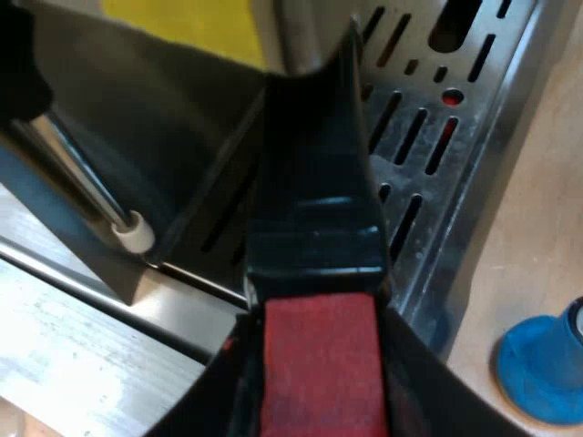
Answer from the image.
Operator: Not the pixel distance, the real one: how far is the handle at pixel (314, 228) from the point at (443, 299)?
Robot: 14.8 cm.
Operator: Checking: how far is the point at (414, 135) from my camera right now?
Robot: 27.3 cm.
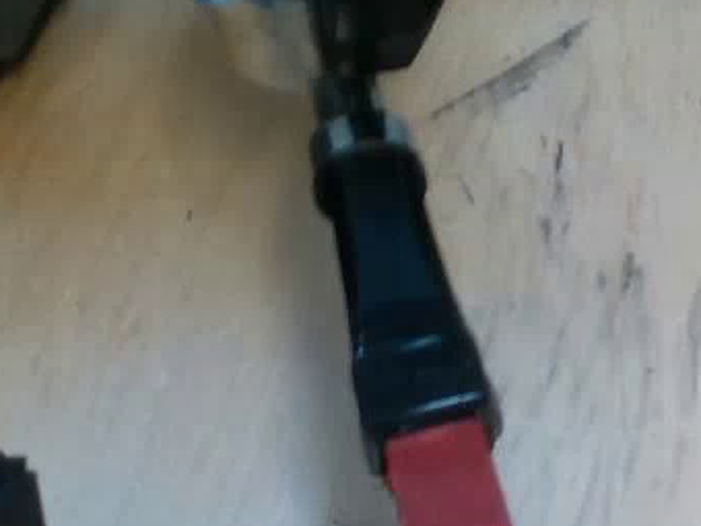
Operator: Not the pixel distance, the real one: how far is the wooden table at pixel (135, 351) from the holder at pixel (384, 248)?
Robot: 12.7 cm.
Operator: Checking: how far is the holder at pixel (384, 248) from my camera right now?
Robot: 25.5 cm.
